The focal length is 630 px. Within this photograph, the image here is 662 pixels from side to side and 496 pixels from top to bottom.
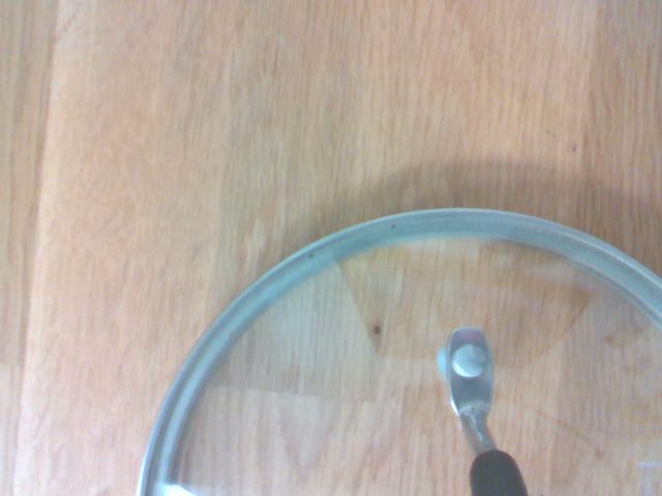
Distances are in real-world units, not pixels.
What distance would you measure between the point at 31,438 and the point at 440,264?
5.32 inches

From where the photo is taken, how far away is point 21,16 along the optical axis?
194mm

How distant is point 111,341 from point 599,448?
0.495 feet

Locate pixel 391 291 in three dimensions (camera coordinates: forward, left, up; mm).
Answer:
(192, -18, -15)

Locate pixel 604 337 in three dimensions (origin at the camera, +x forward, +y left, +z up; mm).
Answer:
(190, -82, -29)

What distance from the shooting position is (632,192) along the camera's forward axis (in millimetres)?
187

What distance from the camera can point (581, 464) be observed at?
19.1 cm

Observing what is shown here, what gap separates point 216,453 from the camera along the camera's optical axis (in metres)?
0.19

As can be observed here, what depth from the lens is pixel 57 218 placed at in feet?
0.63

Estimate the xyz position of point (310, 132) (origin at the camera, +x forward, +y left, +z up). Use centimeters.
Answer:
(18.9, 0.6, 3.3)

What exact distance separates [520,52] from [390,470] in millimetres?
132

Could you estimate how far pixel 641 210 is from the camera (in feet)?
0.61

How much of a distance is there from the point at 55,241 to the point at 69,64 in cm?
5.4

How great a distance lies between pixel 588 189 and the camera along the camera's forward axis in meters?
0.19

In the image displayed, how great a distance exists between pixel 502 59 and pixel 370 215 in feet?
0.20

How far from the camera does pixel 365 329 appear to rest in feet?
0.63

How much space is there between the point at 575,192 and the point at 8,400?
0.18 meters

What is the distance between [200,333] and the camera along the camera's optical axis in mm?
192
